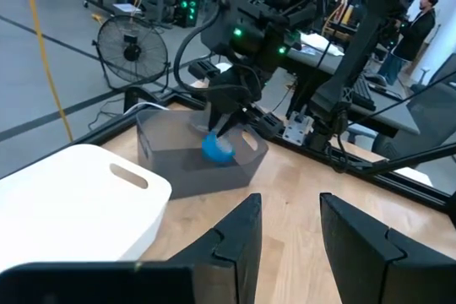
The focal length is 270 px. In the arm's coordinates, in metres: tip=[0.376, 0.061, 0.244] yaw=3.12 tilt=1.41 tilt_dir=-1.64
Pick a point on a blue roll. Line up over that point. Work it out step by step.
Blue roll: pixel (218, 147)
Spot straight below the gripper: below the image
Offset right in the image ≈ -0.042 m
Offset up in the image ≈ 0.361 m
Image right, in the arm's axes = (cos(yaw), sin(yaw)) = (cos(3.12), sin(3.12)) = (-1.000, 0.022)
Image up, in the arm's axes = (-sin(yaw), cos(yaw)) = (-0.022, -1.000)
Move = offset right · image right + offset up · image up = -0.042 · (-1.000, 0.022) + 0.361 · (-0.022, -1.000) = (0.034, -0.362) m
Target = tip + move = (0.376, 0.061) + (0.034, -0.362) = (0.410, -0.301) m
Distance to move = √(0.034² + (-0.362)²) = 0.364 m
Lined up to begin with (within 0.02 m)? 0.364 ≥ 0.02, so no
